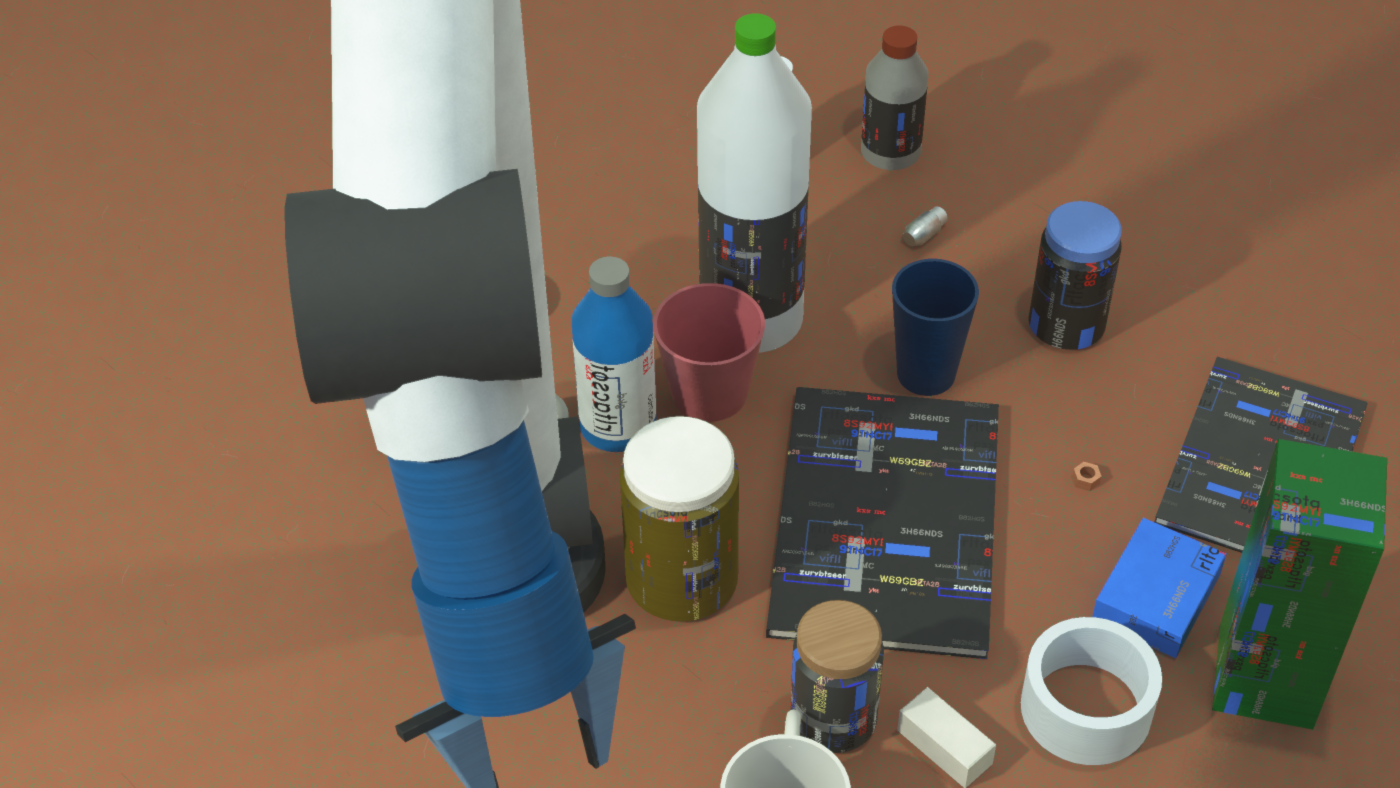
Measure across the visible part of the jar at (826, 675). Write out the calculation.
Real span ≈ 6.0 cm
Endpoints: (792, 673), (880, 679)
Span in the image = √((880 - 792)² + (679 - 673)²) = 88 px
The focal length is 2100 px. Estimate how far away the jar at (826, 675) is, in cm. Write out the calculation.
Depth = focal length · real span / span in the image = 2100 · 6.0 / 88 = 143.2 cm
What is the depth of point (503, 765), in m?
1.50
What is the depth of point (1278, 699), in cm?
149.5
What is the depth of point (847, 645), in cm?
143.2
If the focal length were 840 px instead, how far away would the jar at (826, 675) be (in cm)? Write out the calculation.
Depth = focal length · real span / span in the image = 840 · 6.0 / 88 = 57.3 cm
